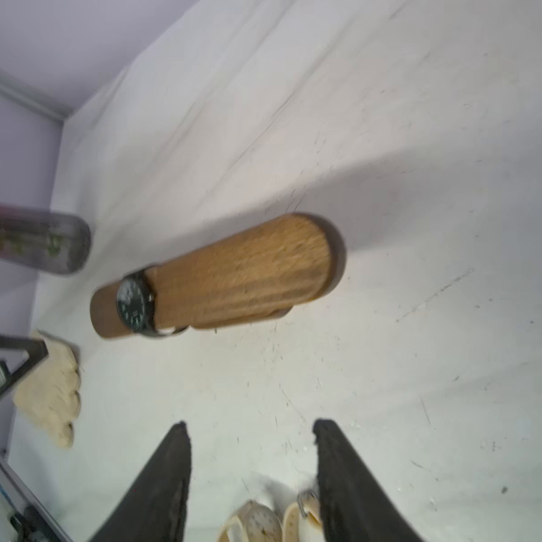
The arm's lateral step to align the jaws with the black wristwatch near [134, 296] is 9.5 cm left.
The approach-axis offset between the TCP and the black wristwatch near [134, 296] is 14.3 cm.
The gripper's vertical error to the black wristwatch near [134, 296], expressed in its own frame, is 4.2 cm down.
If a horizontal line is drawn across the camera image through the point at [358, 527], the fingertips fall above it.
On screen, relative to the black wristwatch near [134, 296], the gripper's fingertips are lower.
